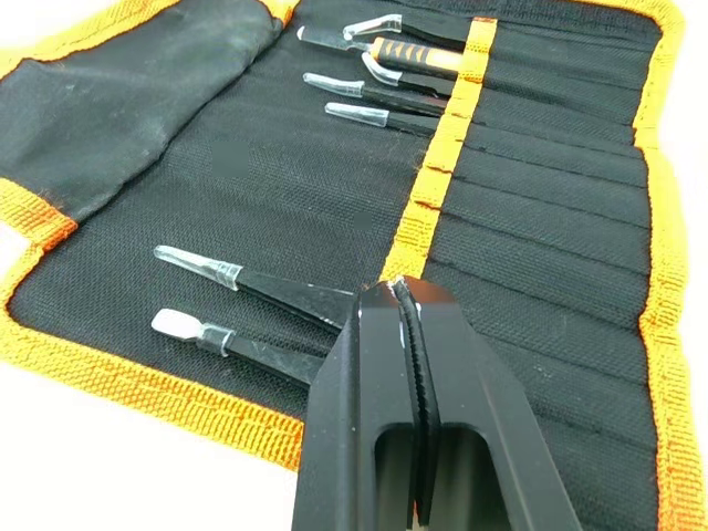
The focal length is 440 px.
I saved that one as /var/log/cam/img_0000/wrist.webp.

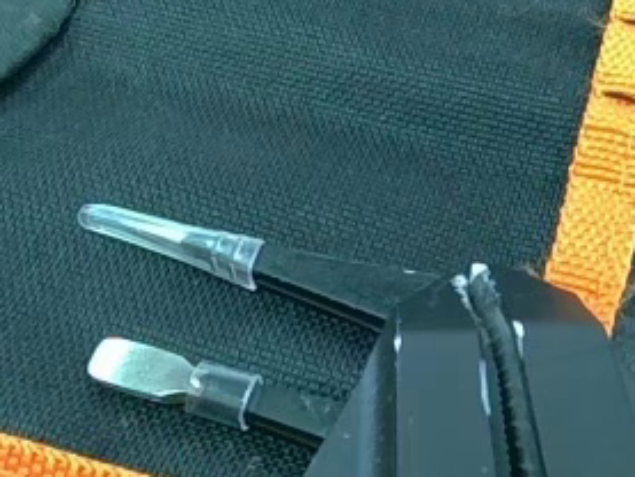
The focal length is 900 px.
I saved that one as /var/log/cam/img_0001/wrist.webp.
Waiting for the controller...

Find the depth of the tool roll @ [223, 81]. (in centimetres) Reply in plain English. The depth is 13.2 centimetres.
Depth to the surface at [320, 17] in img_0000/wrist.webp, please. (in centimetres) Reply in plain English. The depth is 19.9 centimetres.
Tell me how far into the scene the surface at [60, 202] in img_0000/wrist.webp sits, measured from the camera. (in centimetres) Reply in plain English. I'd estimate 12.2 centimetres.
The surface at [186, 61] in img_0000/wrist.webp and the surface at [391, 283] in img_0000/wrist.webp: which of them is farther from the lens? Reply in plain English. The surface at [186, 61] in img_0000/wrist.webp is further.
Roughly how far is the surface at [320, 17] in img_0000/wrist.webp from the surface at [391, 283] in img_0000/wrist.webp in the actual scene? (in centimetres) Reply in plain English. Straight line: 15.6 centimetres.
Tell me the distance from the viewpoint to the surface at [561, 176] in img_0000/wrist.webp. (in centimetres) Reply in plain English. Depth: 13.8 centimetres.
